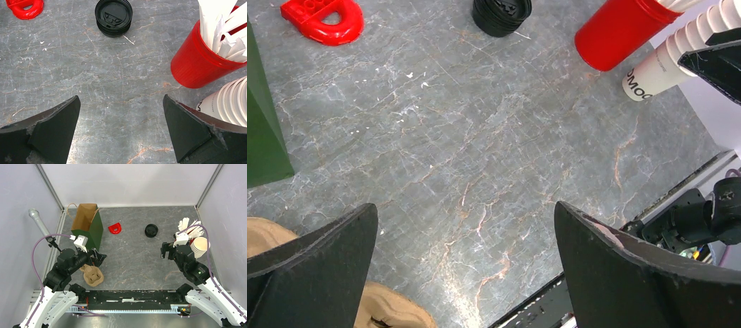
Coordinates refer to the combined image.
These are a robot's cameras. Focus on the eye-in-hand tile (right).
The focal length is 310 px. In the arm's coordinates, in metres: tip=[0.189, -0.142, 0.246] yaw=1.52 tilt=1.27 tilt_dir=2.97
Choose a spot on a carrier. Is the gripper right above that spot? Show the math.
Carrier: pixel (397, 312)
Where the gripper would land: (394, 254)
Error right in the image ~ -0.005 m
Error up in the image ~ -0.057 m
Image right, in the arm's axes = (cos(yaw), sin(yaw)) = (cos(1.52), sin(1.52)) = (0.051, 0.999)
Image up, in the arm's axes = (-sin(yaw), cos(yaw)) = (-0.999, 0.051)
Move = error right * image right + error up * image up = -0.005 * (0.051, 0.999) + (-0.057) * (-0.999, 0.051) = (0.057, -0.008) m
New position = tip + move = (0.189, -0.142) + (0.057, -0.008) = (0.246, -0.150) m
Length of the move = sqrt(0.057**2 + (-0.008)**2) = 0.058 m
Lined up (within 0.02 m)? 0.058 >= 0.02, so no
